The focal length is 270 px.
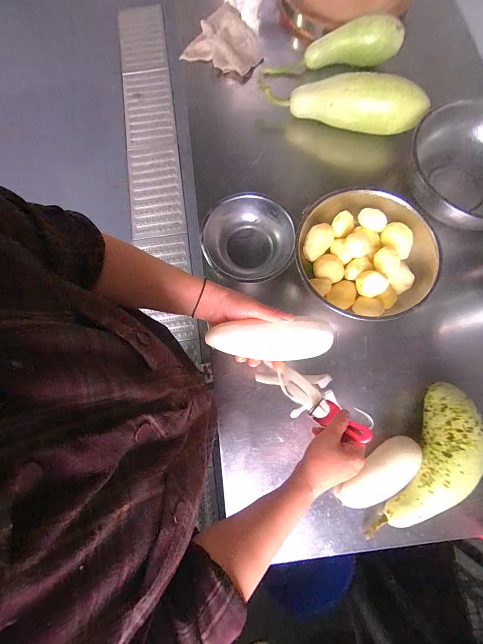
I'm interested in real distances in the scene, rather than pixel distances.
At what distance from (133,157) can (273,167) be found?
124.5 centimetres

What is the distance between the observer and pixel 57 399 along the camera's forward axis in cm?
17.0

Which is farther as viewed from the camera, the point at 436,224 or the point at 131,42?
the point at 131,42

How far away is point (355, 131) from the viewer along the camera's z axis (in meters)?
0.660

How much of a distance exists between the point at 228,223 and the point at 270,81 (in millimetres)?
500

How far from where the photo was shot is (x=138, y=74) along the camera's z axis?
1.964m

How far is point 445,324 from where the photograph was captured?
0.674 meters

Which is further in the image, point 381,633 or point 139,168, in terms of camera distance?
point 139,168

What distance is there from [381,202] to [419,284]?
0.170m

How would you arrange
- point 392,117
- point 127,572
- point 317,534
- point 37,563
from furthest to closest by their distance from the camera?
1. point 392,117
2. point 317,534
3. point 127,572
4. point 37,563

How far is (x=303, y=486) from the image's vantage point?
0.326 m

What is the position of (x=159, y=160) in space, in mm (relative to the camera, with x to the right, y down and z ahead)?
(-484, -956, 1648)

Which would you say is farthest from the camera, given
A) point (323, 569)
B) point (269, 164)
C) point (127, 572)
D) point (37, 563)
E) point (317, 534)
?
point (323, 569)

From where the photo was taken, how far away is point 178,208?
60.10 inches

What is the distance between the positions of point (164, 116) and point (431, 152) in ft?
5.738

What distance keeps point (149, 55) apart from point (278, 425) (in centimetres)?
271.9

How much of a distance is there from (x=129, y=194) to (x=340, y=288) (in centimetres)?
155.0

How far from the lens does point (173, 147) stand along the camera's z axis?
168.3 cm

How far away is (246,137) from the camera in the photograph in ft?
2.475

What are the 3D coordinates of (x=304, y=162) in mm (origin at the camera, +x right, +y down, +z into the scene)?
(168, -421, 737)

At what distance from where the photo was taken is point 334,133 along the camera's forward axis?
0.683m

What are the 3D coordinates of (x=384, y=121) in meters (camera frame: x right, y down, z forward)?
(0.319, -0.444, 0.623)

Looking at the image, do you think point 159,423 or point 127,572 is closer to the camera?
point 127,572
